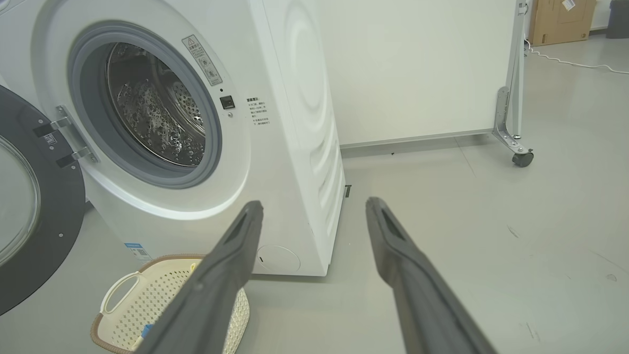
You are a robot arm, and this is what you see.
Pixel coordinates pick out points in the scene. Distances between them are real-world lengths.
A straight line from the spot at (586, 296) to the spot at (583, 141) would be 715 mm long.
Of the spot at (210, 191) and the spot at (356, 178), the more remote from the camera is the spot at (356, 178).
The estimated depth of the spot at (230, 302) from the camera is 78 mm.
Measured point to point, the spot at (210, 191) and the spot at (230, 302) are 556 mm apart.
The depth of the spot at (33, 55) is 475 mm.
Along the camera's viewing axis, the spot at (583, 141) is 923 mm out.
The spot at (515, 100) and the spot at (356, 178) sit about 666 mm from each other.
